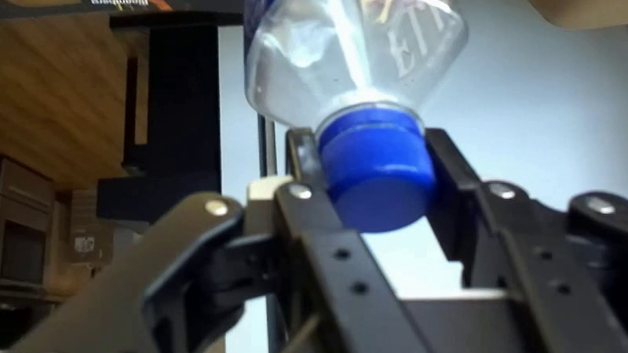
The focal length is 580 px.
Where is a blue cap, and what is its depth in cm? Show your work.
Position in the image: (374, 151)
Opposite edges: (361, 109), (392, 229)
Apparent size = sqrt((392 - 361)**2 + (229 - 109)**2) = 124 px
True size ~ 3.4 cm
Depth = focal length * true size / apparent size = 580 * 3.4 / 124 = 15.9 cm
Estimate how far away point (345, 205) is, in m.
0.149
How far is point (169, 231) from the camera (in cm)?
11.1
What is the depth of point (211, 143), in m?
1.969
